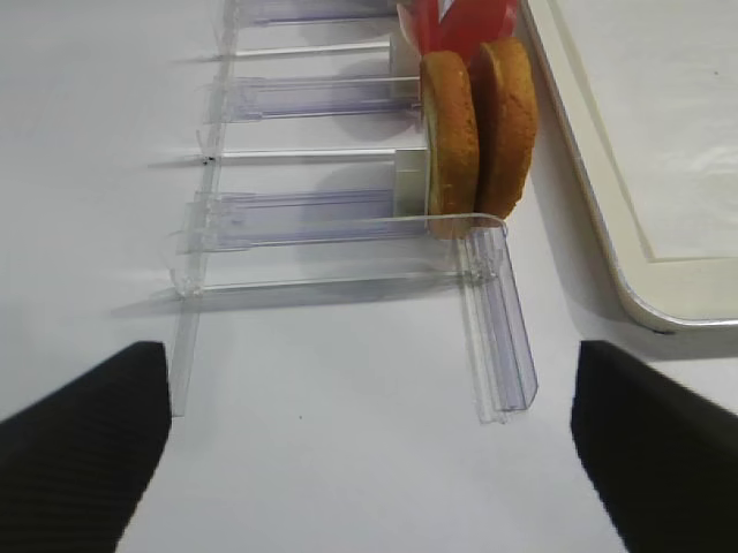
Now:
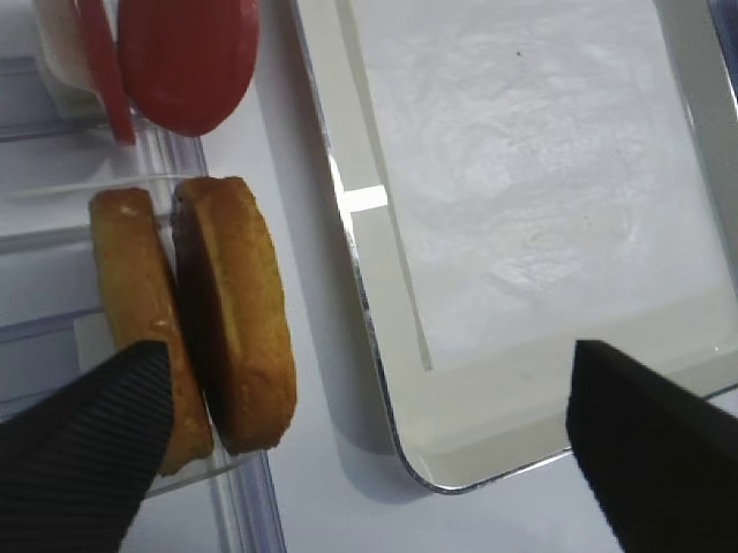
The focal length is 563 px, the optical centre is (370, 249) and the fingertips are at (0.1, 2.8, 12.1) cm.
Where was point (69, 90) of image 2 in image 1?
[407, 46]
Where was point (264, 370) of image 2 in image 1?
[517, 96]
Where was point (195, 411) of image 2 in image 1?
[471, 125]
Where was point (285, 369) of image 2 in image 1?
[529, 101]
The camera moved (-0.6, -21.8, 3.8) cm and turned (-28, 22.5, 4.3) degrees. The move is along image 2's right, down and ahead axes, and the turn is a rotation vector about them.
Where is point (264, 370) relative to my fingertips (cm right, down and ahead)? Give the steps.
Same point in image 1: (517, 96)
Lens distortion: small
With the camera's turn undone = (517, 96) rotated by (28, -22.5, -4.3) degrees = (270, -279)
Disparity in y = -279 - 370 = -649 px
Pixels from centre = -279 - 249 = -528 px
Depth = (focal length · move down - pixels from centre · move ahead) / disparity = (563 · (-21.8) - (-528) · 3.8) / (-649) = (-12273.4 - (-2006.4)) / (-649) = -10267 / (-649) = 15.8 cm
Right of the camera = (x - centre x) · depth / focal length = (264 - 370) · 15.8 / 563 = -3.0 cm
Down from the camera = (y - centre y) · depth / focal length = (370 - 249) · 15.8 / 563 = 3.4 cm
From the fingertips = (right, down, depth) - fingertips = (-3.0, 3.4, 15.8) - (0.1, 2.8, 12.1) = (-3.1, 0.6, 3.7) cm
Between the fingers? no
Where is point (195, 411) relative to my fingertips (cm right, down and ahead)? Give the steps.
Same point in image 1: (471, 125)
Lens distortion: small
With the camera's turn undone = (471, 125) rotated by (28, -22.5, -4.3) degrees = (213, -239)
Disparity in y = -239 - 411 = -650 px
Pixels from centre = -239 - 249 = -488 px
Depth = (focal length · move down - pixels from centre · move ahead) / disparity = (563 · (-21.8) - (-488) · 3.8) / (-650) = (-12273.4 - (-1854.4)) / (-650) = -10419 / (-650) = 16.0 cm
Right of the camera = (x - centre x) · depth / focal length = (195 - 370) · 16.0 / 563 = -5.0 cm
Down from the camera = (y - centre y) · depth / focal length = (411 - 249) · 16.0 / 563 = 4.6 cm
From the fingertips = (right, down, depth) - fingertips = (-5.0, 4.6, 16.0) - (0.1, 2.8, 12.1) = (-5.1, 1.8, 3.9) cm
Between the fingers? no
